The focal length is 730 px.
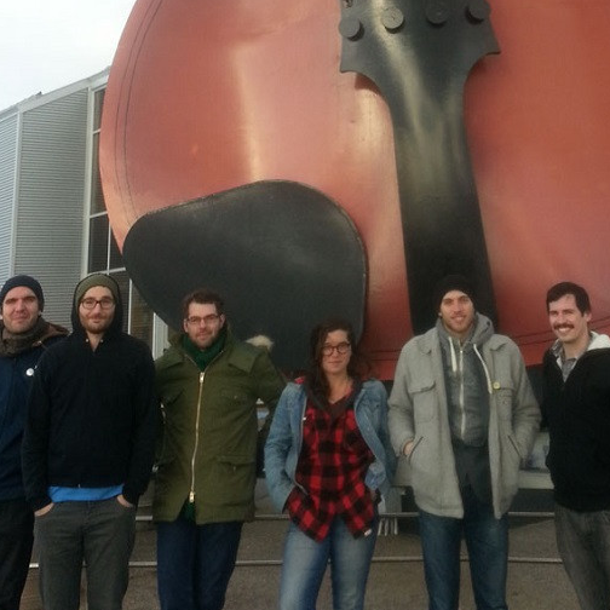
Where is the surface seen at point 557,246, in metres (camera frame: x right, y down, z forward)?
(0.66, -0.15, 1.93)

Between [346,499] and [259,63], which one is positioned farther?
[259,63]

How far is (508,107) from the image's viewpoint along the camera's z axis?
1978 millimetres

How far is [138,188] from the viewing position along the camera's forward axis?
2.29 meters

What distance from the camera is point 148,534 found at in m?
3.85

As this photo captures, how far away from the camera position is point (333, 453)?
180 centimetres

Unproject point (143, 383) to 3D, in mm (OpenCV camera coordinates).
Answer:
(-405, 195, 1841)

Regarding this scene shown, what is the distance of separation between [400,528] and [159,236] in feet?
6.97

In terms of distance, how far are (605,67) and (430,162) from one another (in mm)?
661

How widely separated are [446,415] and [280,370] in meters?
0.47

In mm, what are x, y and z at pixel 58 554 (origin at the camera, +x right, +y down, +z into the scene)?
(-596, 604, 1782)

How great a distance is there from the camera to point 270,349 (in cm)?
201

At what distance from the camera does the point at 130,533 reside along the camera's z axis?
1824 mm

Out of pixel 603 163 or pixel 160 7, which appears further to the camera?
pixel 160 7

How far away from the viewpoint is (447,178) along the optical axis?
70.2 inches

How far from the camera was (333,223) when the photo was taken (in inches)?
76.5

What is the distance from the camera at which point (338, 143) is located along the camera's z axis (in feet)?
6.81

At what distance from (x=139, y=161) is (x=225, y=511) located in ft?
3.73

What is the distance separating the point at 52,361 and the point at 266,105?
0.97 metres

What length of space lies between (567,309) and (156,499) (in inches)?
43.7

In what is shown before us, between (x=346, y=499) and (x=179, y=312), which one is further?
(x=179, y=312)
